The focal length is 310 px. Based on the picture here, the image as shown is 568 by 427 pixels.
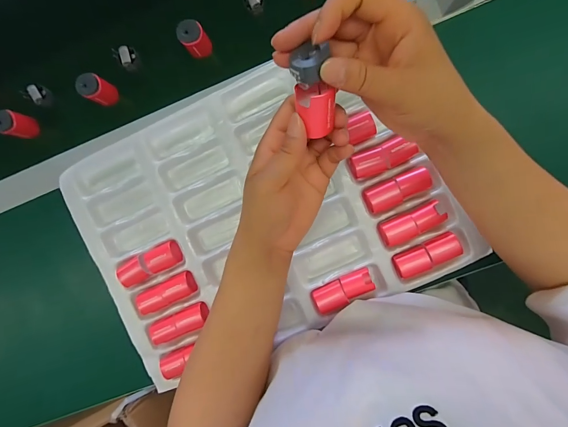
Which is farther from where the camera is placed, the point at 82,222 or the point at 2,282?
the point at 2,282

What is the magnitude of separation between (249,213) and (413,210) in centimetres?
20.6

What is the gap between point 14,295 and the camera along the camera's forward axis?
0.523 m

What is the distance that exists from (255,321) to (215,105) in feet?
0.863

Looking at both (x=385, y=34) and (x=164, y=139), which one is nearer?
(x=385, y=34)

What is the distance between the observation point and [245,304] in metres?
0.292

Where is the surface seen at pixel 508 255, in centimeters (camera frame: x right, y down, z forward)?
(23.5, 4.5, 32.3)

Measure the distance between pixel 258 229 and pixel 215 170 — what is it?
0.576 feet

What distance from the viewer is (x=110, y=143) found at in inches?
16.19

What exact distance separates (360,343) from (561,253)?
0.725ft

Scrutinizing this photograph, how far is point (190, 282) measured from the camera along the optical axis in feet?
1.302

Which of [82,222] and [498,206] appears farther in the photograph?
[82,222]

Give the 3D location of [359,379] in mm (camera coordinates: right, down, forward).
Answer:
(55, 120, 224)

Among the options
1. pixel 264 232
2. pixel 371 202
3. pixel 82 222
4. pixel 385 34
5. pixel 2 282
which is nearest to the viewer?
pixel 385 34

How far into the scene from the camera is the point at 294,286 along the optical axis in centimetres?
38.8

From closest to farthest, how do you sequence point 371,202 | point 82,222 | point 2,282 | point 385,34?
point 385,34, point 371,202, point 82,222, point 2,282

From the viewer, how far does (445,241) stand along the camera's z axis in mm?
361

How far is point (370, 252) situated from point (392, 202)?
0.068 m

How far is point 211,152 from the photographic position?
41.0 cm

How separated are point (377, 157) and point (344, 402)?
253 mm

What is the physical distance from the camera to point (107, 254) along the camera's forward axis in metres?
0.409

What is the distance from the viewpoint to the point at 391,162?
36.4 cm

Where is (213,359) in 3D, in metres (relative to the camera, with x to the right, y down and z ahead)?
(-0.068, 0.140, 0.300)
